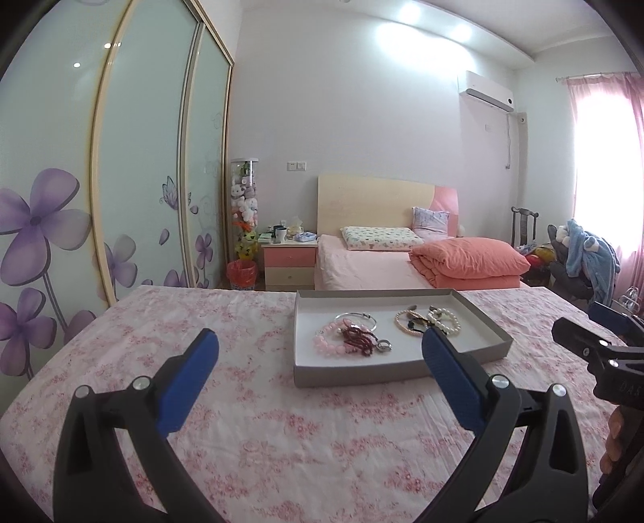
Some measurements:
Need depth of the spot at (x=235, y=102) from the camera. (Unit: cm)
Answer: 192.8 cm
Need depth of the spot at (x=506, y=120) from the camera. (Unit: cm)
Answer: 209.0 cm
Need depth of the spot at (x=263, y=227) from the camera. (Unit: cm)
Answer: 232.1 cm
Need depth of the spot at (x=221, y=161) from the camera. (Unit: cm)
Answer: 201.0 cm
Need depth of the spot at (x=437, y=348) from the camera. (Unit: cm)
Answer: 9.2 cm
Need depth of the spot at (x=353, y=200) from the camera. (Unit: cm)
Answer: 224.1 cm
